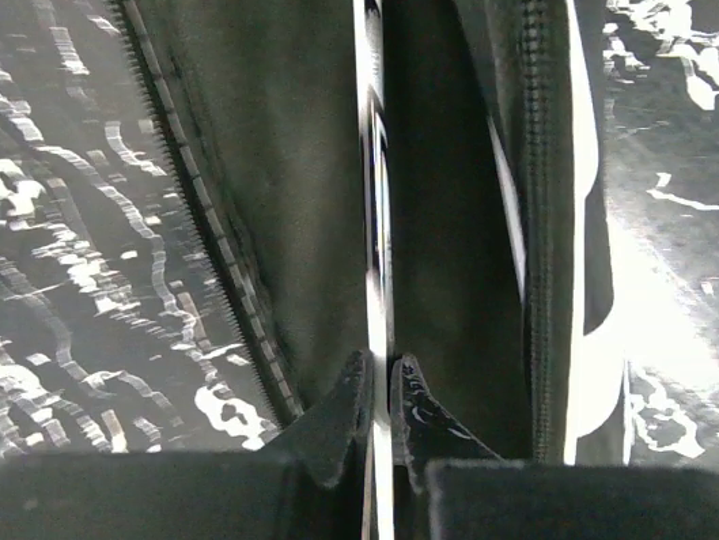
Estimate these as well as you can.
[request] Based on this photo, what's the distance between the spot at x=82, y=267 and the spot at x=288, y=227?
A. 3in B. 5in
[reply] B
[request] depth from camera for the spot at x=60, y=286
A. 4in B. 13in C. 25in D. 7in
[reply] B
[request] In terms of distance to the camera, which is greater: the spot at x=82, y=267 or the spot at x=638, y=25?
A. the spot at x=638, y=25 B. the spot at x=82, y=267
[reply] B
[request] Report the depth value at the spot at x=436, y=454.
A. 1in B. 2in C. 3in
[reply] C
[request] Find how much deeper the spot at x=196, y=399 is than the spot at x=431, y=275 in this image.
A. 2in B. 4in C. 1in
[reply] A
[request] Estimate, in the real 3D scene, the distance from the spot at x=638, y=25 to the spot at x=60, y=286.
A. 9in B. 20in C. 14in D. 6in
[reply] C
